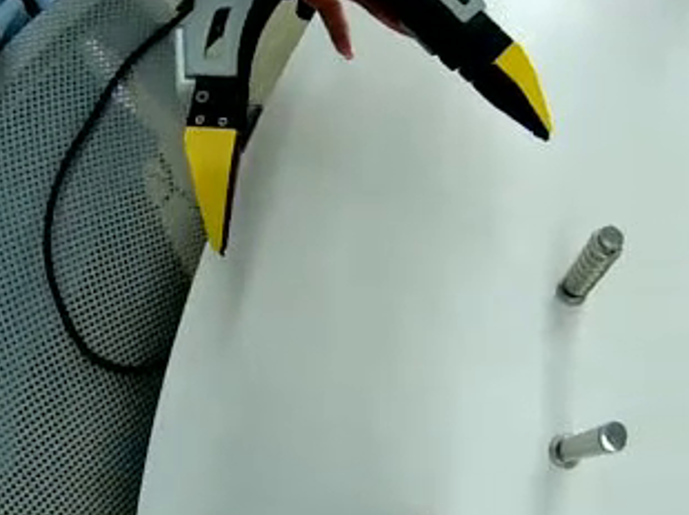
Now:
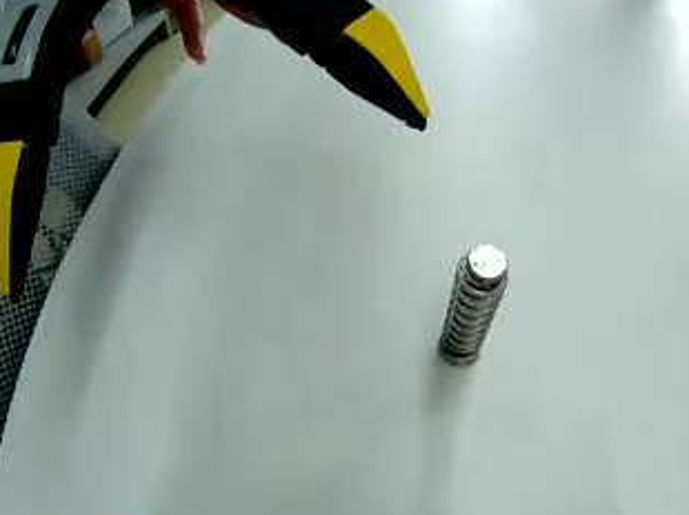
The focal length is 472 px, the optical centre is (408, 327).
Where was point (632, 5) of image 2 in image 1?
out of view
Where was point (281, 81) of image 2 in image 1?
[403, 64]
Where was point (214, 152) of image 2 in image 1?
[354, 121]
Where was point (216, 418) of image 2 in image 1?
[389, 339]
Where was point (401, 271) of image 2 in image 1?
[523, 232]
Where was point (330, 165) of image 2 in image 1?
[458, 141]
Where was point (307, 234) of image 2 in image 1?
[449, 198]
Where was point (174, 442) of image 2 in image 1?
[354, 359]
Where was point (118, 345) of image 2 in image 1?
[293, 282]
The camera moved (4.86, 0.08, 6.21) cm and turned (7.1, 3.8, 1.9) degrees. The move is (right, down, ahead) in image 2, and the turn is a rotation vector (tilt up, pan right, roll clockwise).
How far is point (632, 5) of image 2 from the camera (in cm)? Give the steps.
Match in image 1: out of view, so can't triangulate
Estimated depth ≈ 36.8 cm
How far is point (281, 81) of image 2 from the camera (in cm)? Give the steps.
Match in image 1: (403, 64)
Lens distortion: too large to triangulate
Estimated depth ≈ 25.9 cm
